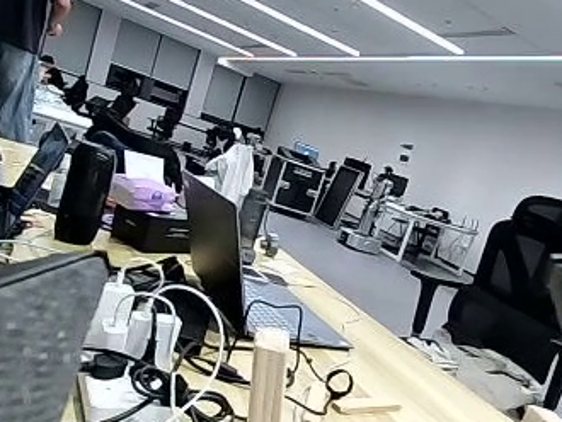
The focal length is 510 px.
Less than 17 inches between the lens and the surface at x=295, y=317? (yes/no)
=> no
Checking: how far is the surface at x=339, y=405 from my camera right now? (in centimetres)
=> Depth: 72.9 centimetres.
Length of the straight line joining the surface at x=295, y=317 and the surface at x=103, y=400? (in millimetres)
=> Approximately 565 millimetres.
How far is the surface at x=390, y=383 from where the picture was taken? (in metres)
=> It's roughly 0.871 metres from the lens.
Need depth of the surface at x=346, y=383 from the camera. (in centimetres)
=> Roughly 81.8 centimetres from the viewpoint.
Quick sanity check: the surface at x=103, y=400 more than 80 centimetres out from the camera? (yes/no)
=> no
